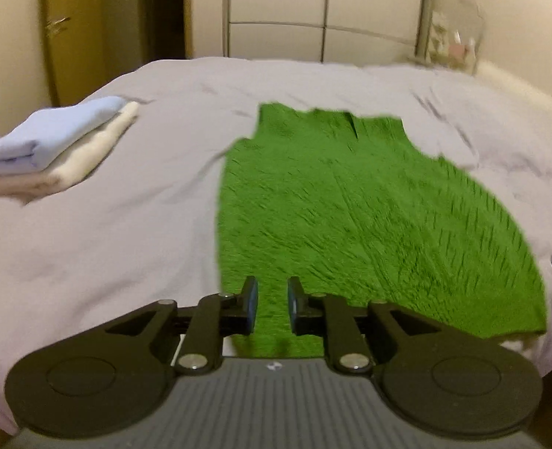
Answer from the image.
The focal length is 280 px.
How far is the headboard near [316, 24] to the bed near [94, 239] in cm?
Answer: 224.8 cm.
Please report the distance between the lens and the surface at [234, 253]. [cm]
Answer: 24.6 cm.
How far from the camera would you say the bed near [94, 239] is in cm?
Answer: 25.8 cm.
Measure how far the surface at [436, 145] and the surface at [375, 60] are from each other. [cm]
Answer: 190.5 cm.
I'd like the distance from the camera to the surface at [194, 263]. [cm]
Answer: 25.5 cm.
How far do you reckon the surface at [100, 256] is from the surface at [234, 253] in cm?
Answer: 14.4 cm.
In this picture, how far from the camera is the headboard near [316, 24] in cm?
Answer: 175.2 cm.
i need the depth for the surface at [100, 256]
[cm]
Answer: 24.2 cm.
